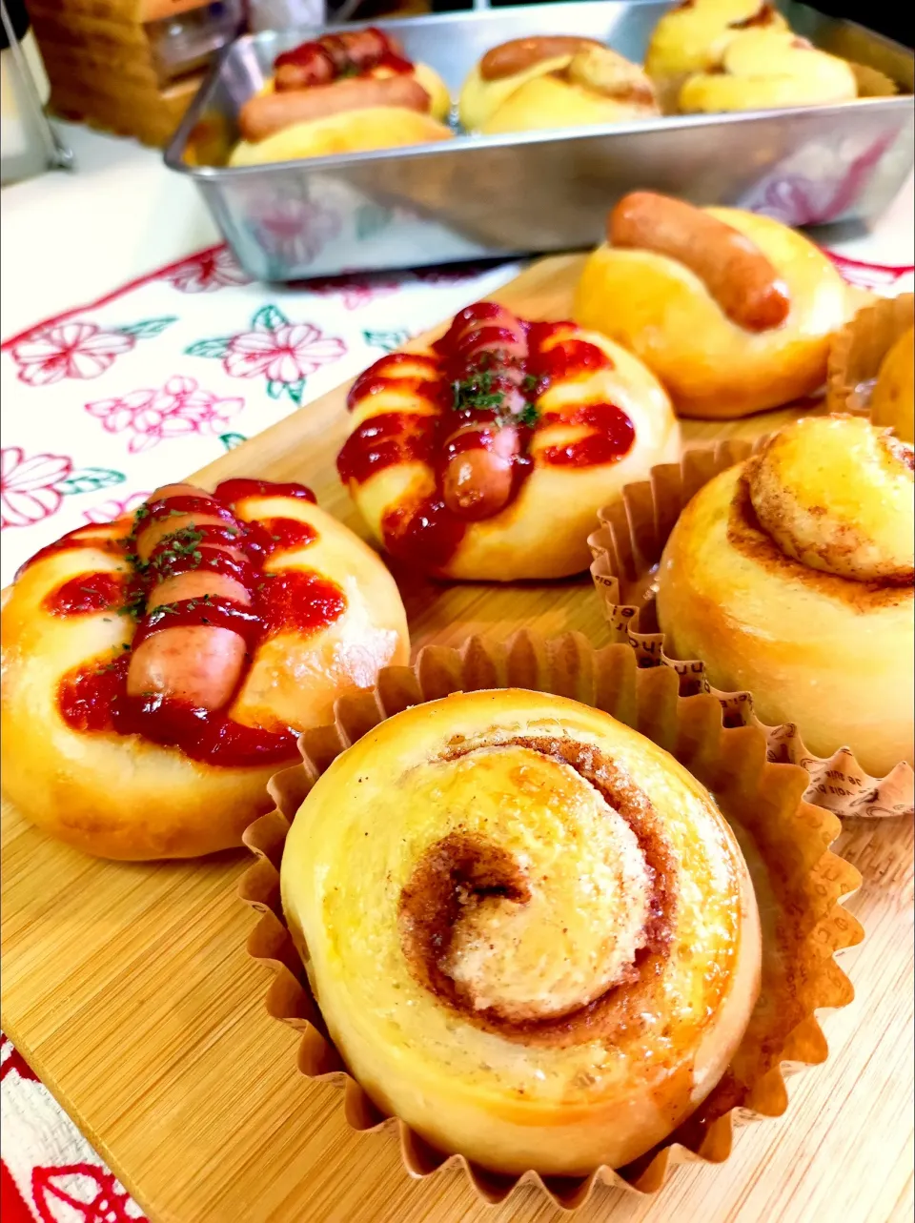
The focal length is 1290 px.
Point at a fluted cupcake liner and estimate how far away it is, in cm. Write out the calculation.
Pixel: (739, 798)
Edge pixels: (274, 778), (846, 979)
Size in pixels = √((846 - 274)² + (979 - 778)²) = 606 px
Actual size ≈ 10.5 cm
Depth = focal length · actual size / size in pixels = 1290 · 10.5 / 606 = 22.4 cm
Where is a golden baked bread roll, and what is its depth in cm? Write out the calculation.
Pixel: (522, 931)
Edge pixels: (365, 737), (681, 1118)
Size in pixels = √((681 - 365)² + (1118 - 737)²) = 495 px
Actual size ≈ 7.4 cm
Depth = focal length · actual size / size in pixels = 1290 · 7.4 / 495 = 19.3 cm
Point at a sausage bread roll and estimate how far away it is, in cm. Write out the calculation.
Pixel: (501, 444)
Edge pixels: (350, 488), (665, 397)
Size in pixels = √((665 - 350)² + (488 - 397)²) = 328 px
Actual size ≈ 7.2 cm
Depth = focal length · actual size / size in pixels = 1290 · 7.2 / 328 = 28.3 cm
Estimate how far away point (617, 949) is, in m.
0.188
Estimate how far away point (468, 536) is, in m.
0.278
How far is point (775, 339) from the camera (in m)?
0.311
